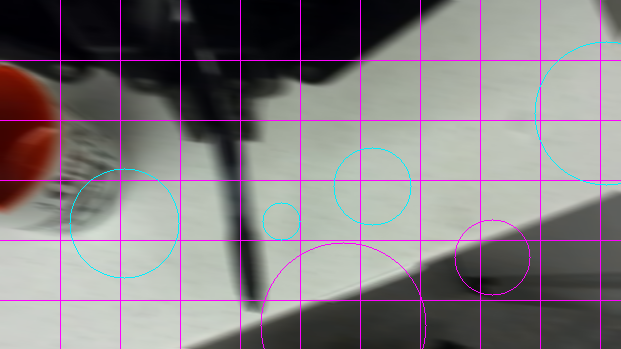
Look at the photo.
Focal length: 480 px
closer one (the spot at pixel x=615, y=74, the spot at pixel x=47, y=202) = spot at pixel x=47, y=202
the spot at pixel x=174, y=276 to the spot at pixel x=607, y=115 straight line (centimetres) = 33.3
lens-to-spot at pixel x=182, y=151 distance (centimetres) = 34.8
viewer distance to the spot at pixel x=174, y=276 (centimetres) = 33.1
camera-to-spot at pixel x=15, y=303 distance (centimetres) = 32.7
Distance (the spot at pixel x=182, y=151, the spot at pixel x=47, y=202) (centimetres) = 11.0
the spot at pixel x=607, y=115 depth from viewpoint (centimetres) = 35.8
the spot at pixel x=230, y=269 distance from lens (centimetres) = 33.3
